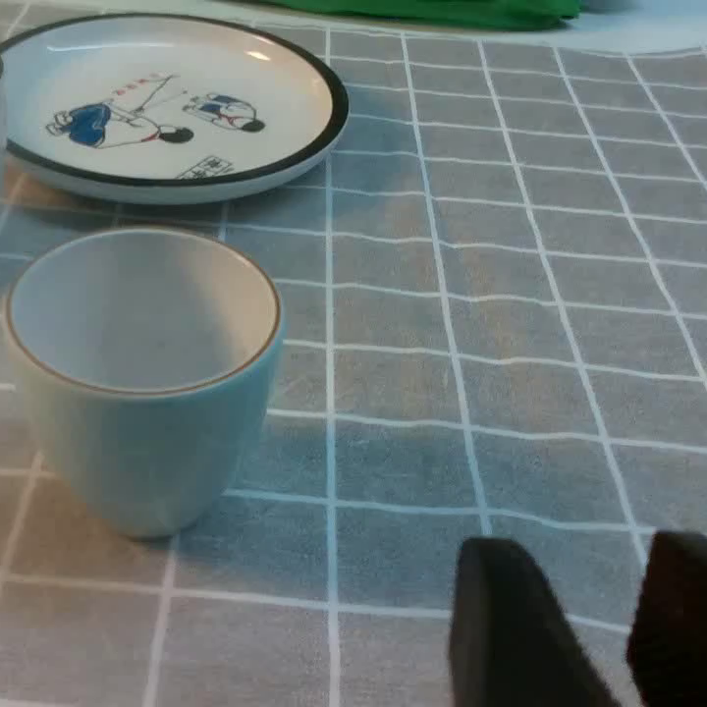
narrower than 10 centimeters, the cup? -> Yes
